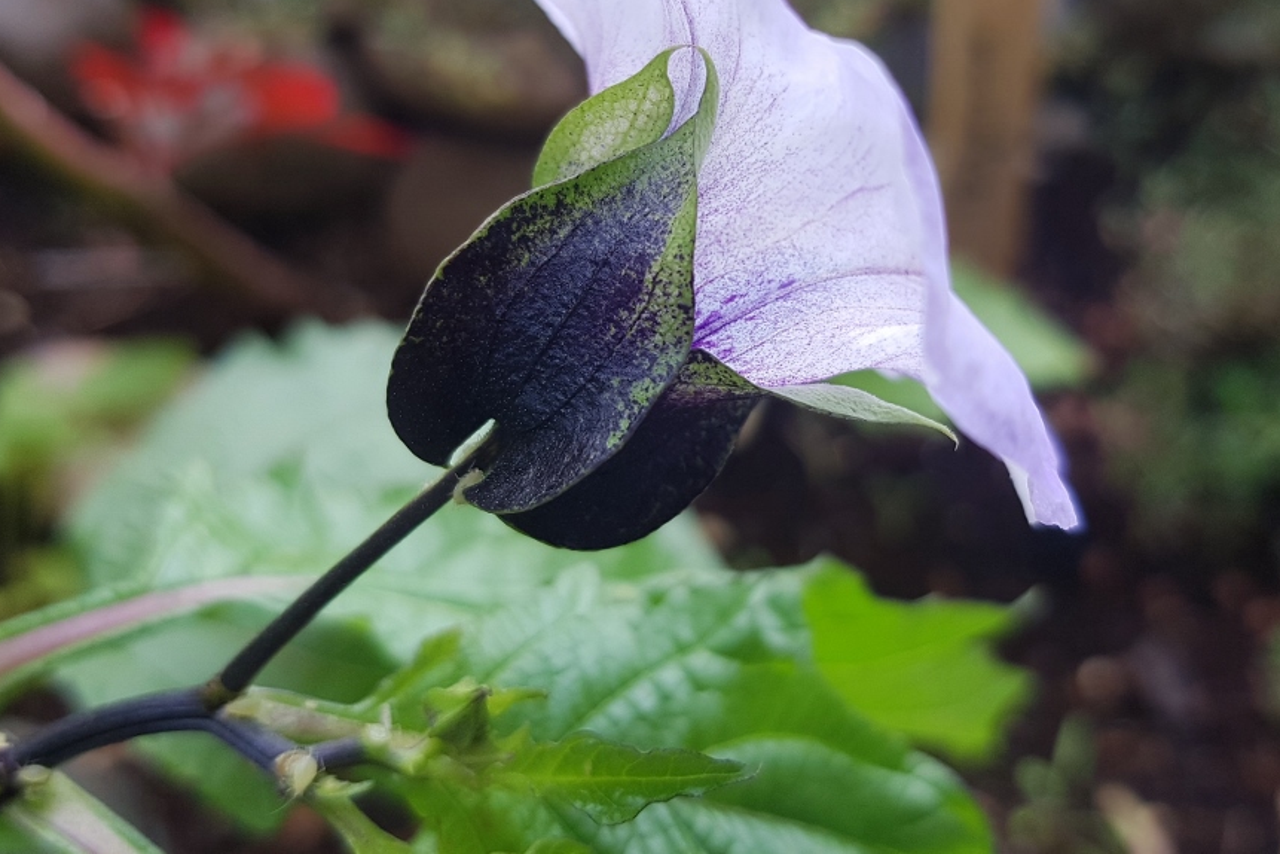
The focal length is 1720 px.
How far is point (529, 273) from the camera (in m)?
0.099
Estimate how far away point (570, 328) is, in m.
0.099
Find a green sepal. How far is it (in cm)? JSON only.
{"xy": [558, 320], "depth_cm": 10.0}
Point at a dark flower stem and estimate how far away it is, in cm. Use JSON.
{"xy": [329, 589], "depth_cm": 10.3}
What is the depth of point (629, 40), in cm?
10.4
